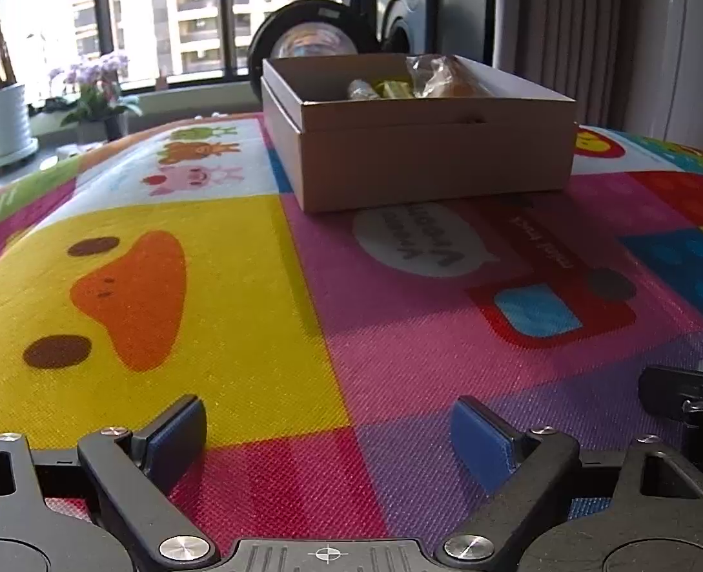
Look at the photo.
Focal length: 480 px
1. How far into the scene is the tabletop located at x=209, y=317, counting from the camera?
Looking through the camera, the tabletop located at x=209, y=317 is about 211 mm away.
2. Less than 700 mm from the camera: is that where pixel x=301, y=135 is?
yes
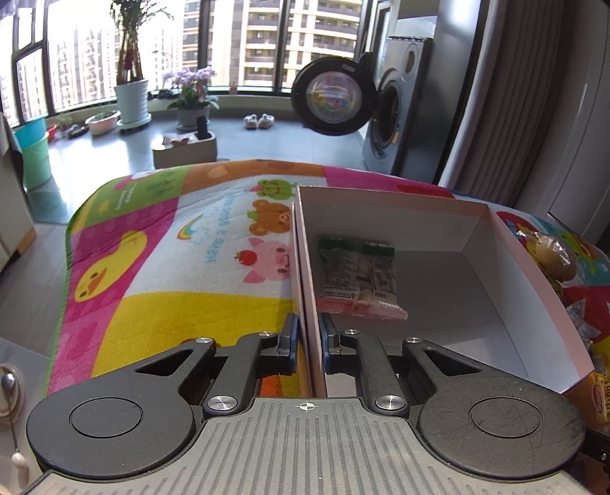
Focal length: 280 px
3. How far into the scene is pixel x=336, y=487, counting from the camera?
Looking through the camera, pixel x=336, y=487 is about 38 mm away.
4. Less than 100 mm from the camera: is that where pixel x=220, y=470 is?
yes
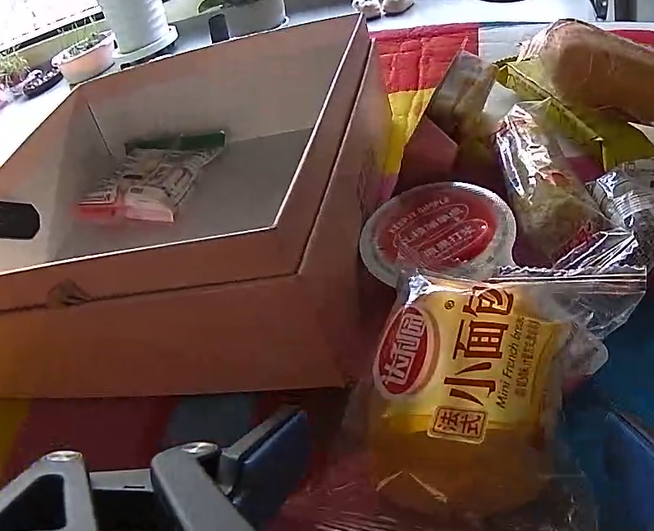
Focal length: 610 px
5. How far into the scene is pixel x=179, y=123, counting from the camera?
Looking through the camera, pixel x=179, y=123 is about 377 mm away.
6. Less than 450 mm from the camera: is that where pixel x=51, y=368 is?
yes
